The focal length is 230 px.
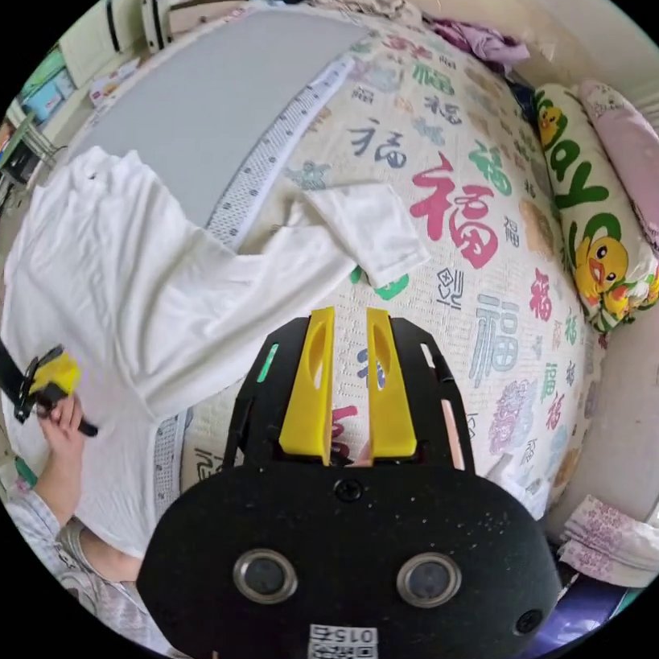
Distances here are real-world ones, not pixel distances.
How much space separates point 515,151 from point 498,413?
787mm

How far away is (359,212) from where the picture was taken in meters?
0.313

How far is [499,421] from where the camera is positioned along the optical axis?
0.373m

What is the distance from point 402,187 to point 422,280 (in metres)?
0.170

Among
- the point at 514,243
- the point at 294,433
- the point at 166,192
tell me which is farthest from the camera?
the point at 514,243

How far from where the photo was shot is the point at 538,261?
0.414 m

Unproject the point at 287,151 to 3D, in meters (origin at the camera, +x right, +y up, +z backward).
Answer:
(-0.074, 0.285, -0.295)

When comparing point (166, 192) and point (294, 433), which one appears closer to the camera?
point (294, 433)

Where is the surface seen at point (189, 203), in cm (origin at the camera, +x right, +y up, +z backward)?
(-20.4, 17.4, -25.9)

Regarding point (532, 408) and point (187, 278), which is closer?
point (187, 278)

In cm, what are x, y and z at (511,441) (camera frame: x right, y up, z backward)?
(41.8, -27.4, -38.8)

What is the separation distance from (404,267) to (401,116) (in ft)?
1.217

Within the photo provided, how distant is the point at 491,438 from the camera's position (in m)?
0.368

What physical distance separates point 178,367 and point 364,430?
27.3 centimetres

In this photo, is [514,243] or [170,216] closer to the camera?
[170,216]

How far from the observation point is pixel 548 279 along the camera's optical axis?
423mm

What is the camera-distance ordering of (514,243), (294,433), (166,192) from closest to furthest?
(294,433) → (166,192) → (514,243)

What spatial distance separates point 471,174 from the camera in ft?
1.198

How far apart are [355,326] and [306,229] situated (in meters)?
0.154

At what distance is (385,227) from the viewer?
319 millimetres

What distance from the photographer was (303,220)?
30.2 cm

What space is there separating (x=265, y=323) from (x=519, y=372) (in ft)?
1.706

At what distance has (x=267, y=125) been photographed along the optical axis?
279 mm
